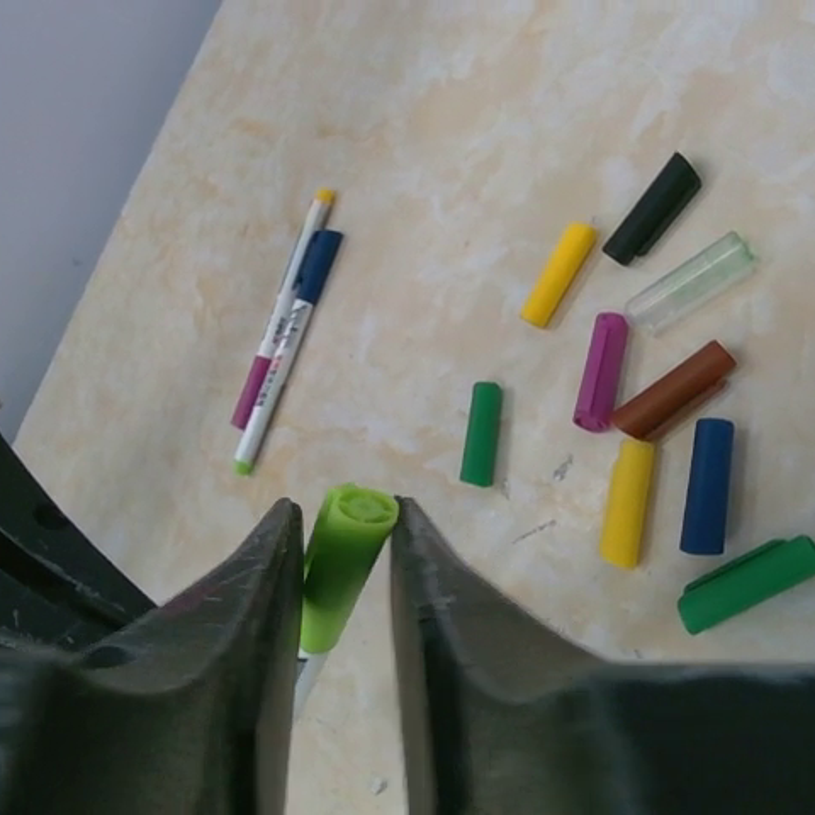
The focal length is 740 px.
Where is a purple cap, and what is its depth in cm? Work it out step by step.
Location: (610, 326)
Endpoints: (590, 430), (615, 313)
Size in pixels = sqrt((615 - 590)^2 + (430 - 313)^2) = 120 px
True size: about 4.2 cm
Depth = focal length * true size / size in pixels = 740 * 4.2 / 120 = 25.9 cm
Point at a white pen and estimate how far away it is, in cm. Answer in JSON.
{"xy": [321, 204], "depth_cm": 40.8}
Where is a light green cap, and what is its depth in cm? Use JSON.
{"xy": [355, 522], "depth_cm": 12.6}
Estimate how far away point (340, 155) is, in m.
0.42
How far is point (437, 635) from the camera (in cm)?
8.4
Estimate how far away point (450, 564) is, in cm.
10.6
